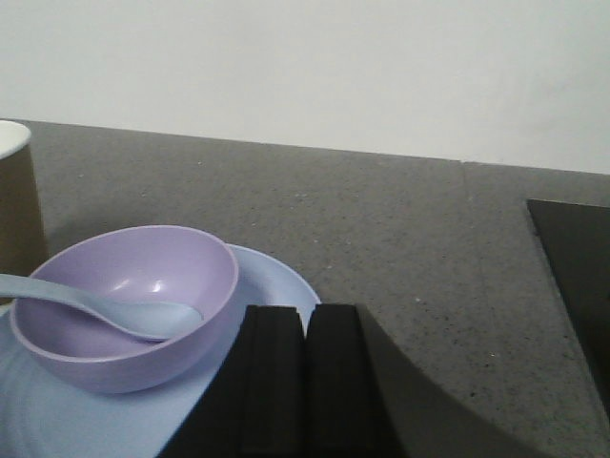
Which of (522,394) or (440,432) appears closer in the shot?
(440,432)

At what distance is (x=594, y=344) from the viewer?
0.335 meters

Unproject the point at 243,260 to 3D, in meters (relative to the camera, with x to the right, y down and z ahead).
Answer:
(-0.049, 0.037, 0.379)

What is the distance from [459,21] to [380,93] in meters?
0.119

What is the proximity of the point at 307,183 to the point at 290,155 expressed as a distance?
0.088 meters

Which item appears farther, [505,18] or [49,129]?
[49,129]

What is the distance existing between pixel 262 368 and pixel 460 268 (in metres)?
0.361

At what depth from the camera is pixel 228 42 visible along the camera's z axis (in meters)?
0.612

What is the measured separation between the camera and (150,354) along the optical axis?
0.820ft

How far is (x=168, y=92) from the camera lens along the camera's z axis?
2.180 feet

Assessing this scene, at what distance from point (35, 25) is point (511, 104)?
2.100 ft

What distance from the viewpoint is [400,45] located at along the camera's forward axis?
567 mm

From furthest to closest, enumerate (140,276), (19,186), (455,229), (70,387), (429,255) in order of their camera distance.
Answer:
(455,229)
(429,255)
(140,276)
(19,186)
(70,387)

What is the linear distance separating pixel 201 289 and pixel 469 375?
0.645 ft

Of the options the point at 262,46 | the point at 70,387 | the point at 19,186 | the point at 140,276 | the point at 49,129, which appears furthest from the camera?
the point at 49,129

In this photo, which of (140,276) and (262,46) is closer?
(140,276)

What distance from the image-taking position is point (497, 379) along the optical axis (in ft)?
1.033

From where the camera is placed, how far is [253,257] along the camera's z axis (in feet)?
1.243

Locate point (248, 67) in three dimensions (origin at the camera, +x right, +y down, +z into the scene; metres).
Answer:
(-0.074, -0.192, 0.621)

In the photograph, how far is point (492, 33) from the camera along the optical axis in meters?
0.540

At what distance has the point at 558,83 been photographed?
550mm

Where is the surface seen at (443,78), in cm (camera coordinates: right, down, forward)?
(16.8, -16.3, 57.4)

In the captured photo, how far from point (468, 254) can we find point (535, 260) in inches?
2.29
